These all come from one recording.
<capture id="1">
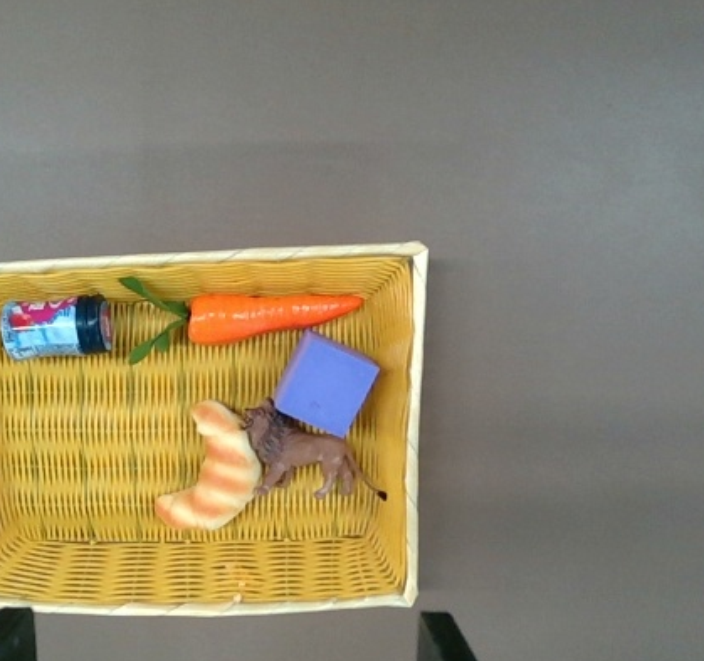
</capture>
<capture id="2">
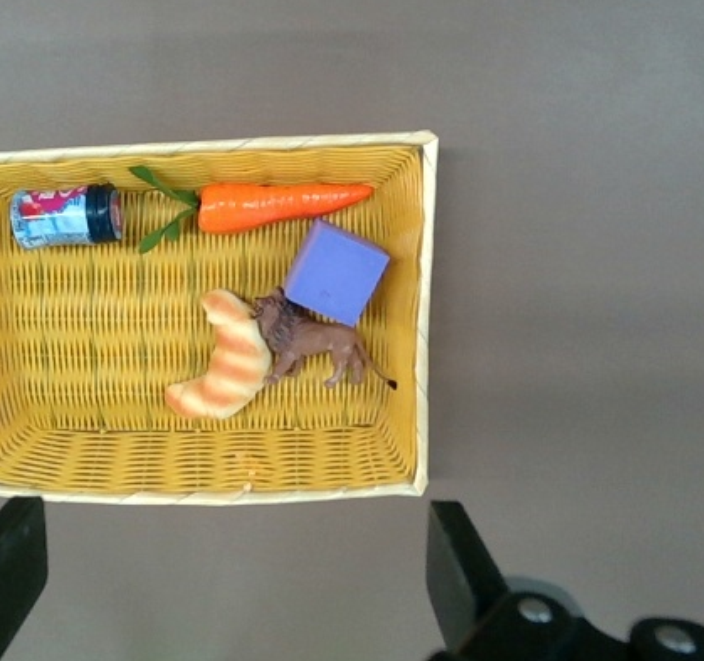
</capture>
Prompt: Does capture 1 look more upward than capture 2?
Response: Yes

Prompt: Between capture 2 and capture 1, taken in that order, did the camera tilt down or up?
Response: Up

